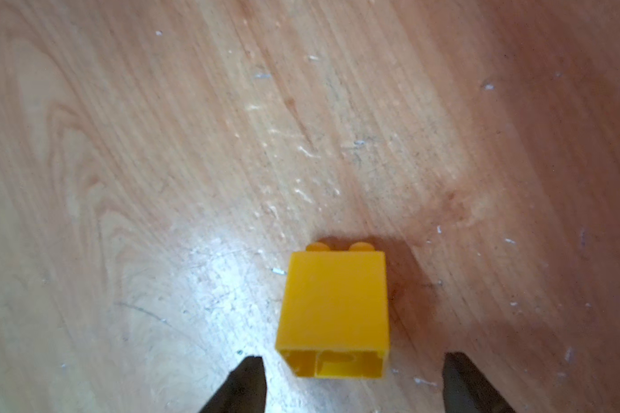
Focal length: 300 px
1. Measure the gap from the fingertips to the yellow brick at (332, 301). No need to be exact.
24mm
